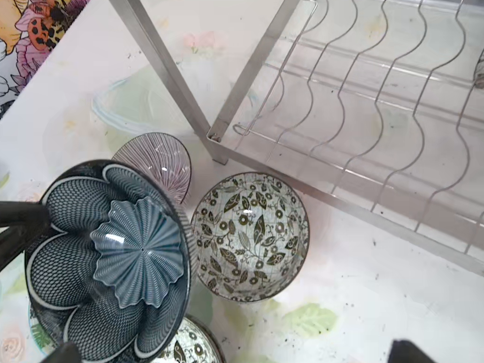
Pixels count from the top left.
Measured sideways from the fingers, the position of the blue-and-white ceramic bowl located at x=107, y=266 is 90 millimeters left.
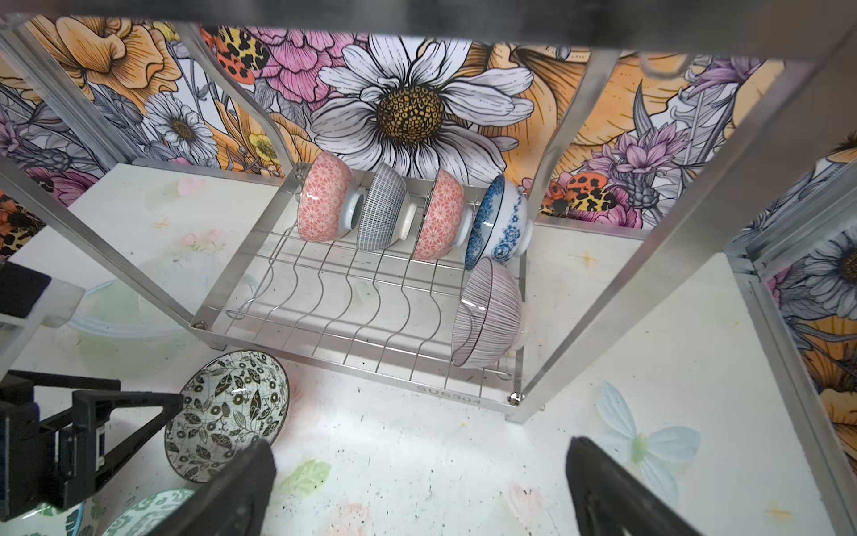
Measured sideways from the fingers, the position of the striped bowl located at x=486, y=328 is 61 millimeters right.
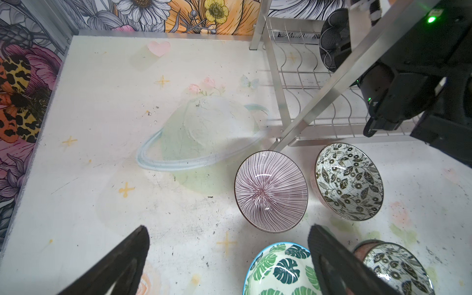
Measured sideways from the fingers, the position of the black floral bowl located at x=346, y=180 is 223 millimeters right.
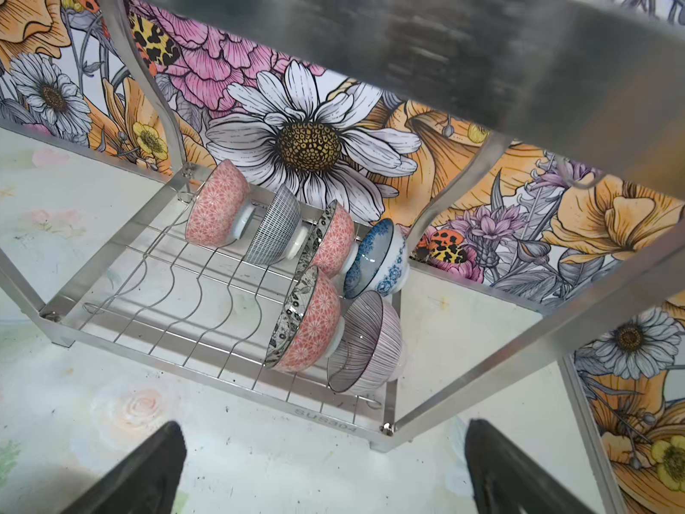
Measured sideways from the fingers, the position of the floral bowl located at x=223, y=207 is 119 millimeters left.
